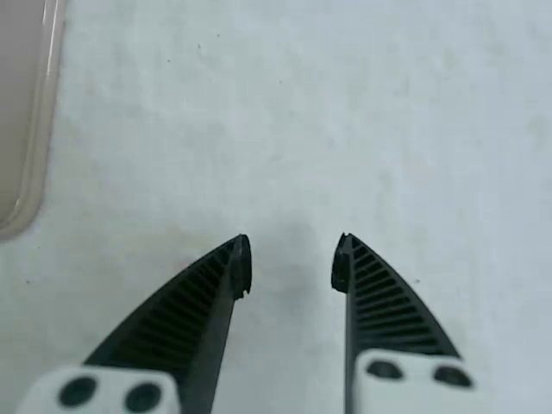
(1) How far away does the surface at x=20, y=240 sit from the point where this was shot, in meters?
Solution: Approx. 0.185 meters.
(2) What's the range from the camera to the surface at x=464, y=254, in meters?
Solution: Approx. 0.224 meters.
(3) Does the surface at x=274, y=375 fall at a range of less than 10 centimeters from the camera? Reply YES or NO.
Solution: NO.
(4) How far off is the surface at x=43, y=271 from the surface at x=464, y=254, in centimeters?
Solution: Approx. 22.6 centimeters.
